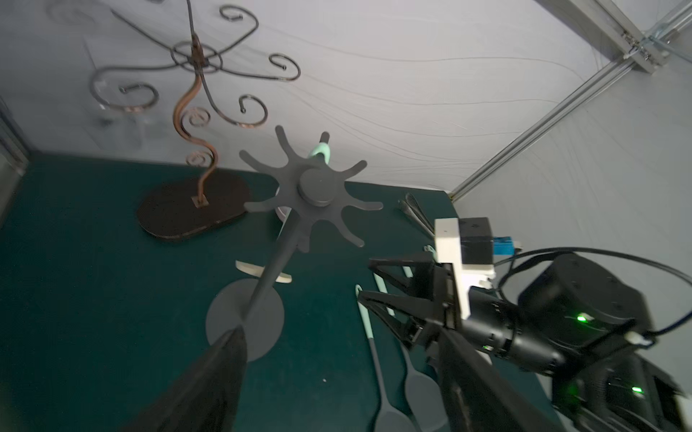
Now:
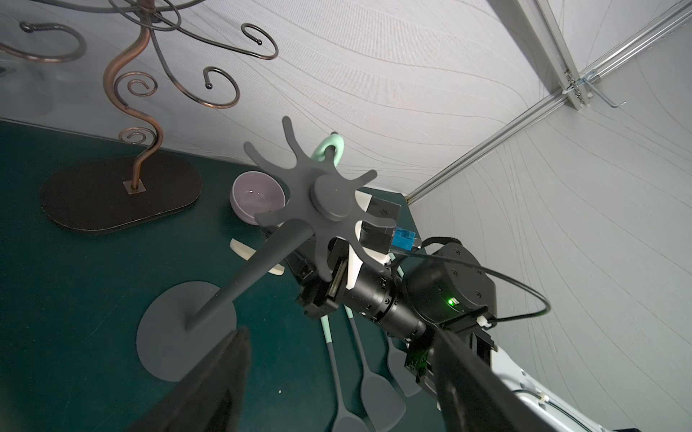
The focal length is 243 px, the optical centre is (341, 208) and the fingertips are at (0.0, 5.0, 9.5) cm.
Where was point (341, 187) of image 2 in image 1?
[326, 178]
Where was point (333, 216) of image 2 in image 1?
[317, 202]
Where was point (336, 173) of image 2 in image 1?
[326, 167]
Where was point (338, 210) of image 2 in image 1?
[321, 197]
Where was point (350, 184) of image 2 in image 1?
[338, 174]
